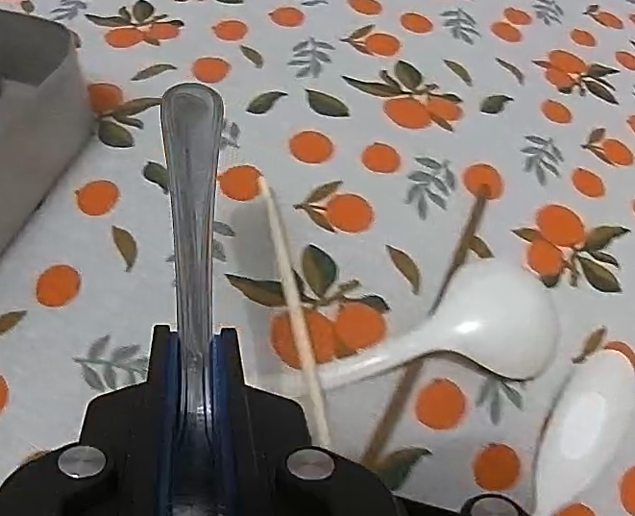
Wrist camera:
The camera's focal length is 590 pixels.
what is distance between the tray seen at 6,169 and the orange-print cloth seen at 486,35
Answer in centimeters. Approximately 30 cm.
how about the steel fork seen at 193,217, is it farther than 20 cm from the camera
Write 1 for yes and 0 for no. 0
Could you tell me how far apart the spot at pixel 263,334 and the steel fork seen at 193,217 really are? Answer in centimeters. About 10 cm.
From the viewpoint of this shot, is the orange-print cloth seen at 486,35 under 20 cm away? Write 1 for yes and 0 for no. 0
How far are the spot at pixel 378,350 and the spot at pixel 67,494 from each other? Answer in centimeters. Close to 17 cm.
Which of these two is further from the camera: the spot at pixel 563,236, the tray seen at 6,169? The spot at pixel 563,236 is more distant.
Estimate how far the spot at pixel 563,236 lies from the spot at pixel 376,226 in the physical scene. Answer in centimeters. About 10 cm, straight-line.
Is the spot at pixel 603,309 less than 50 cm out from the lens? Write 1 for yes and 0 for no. 1
